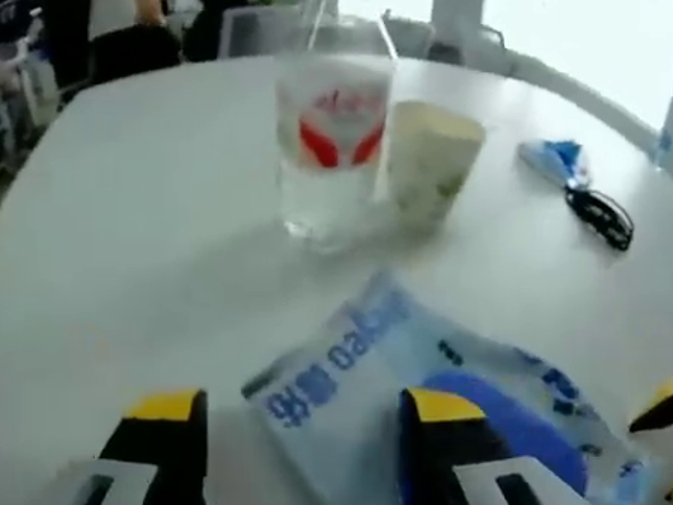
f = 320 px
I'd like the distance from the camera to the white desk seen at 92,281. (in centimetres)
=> The depth of the white desk seen at 92,281 is 15.5 centimeters.
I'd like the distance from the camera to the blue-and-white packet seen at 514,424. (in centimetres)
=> The depth of the blue-and-white packet seen at 514,424 is 11.5 centimeters.
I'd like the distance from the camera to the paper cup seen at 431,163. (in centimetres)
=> The depth of the paper cup seen at 431,163 is 18.7 centimeters.
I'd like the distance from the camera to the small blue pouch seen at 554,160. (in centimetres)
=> The depth of the small blue pouch seen at 554,160 is 34.0 centimeters.
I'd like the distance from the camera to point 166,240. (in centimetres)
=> The depth of point 166,240 is 19.0 centimeters.
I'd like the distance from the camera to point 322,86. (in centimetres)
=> The depth of point 322,86 is 12.6 centimeters.
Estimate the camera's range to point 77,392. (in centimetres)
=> By my estimate, point 77,392 is 10.5 centimeters from the camera.
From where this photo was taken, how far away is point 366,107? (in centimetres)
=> Point 366,107 has a depth from the camera of 13.9 centimeters.
